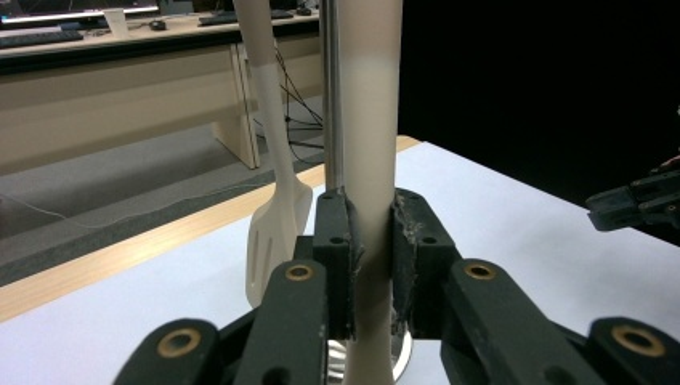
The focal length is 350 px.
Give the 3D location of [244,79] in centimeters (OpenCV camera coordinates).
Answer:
(-45.7, -54.3, 166.1)

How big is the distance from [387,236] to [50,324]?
0.448 metres

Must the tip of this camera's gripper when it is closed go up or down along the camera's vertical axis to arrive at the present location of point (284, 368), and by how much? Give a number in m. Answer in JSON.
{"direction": "down", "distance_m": 0.018}

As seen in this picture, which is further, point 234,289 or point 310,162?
point 310,162

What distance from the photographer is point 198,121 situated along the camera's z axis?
1650mm

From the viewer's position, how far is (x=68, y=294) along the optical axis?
1.411 ft

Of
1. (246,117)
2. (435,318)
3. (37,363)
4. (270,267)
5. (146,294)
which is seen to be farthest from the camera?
(246,117)

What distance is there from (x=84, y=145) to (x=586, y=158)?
1.816m

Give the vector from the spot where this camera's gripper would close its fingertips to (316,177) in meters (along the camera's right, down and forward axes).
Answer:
(-0.053, -0.036, 0.533)

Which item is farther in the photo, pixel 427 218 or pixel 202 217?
pixel 202 217

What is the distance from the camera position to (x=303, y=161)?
1.972 meters

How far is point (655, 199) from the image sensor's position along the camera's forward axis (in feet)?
1.096

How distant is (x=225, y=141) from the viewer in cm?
216.0

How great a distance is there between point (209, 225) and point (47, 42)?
123.5 cm

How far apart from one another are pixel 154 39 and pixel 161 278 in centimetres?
83.8

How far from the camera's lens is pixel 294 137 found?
2.247 metres

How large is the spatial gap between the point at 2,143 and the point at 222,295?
1.419 meters

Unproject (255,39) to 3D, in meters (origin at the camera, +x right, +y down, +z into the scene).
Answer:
(-0.037, -0.067, 0.150)

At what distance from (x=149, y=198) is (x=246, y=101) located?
680 mm

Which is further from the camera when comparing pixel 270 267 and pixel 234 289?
pixel 234 289

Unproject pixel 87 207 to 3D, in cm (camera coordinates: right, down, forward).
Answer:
(-122.2, 7.2, 167.0)

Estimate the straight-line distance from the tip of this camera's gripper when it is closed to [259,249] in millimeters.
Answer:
157

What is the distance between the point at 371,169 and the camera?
9.2cm

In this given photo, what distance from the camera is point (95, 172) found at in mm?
1950

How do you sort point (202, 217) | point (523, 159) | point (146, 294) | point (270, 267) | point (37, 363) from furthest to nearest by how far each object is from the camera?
point (523, 159) > point (202, 217) > point (146, 294) > point (37, 363) > point (270, 267)

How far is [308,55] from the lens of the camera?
6.005 feet

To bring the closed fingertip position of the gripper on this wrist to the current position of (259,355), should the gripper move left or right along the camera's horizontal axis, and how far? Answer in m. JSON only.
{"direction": "left", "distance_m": 0.022}
